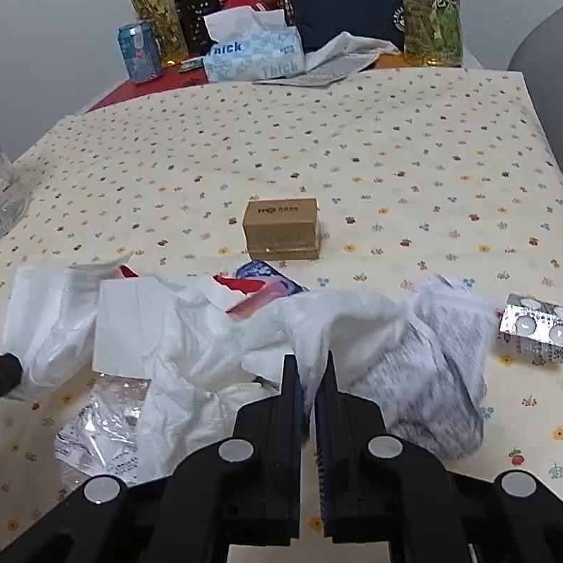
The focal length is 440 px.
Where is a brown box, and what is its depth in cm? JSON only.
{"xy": [280, 228], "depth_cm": 27.0}
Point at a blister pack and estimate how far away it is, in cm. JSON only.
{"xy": [542, 329], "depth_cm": 17.9}
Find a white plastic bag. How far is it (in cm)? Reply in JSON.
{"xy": [202, 354], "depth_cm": 16.0}
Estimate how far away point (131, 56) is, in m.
0.670
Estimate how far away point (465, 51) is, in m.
0.611
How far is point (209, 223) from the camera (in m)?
0.332
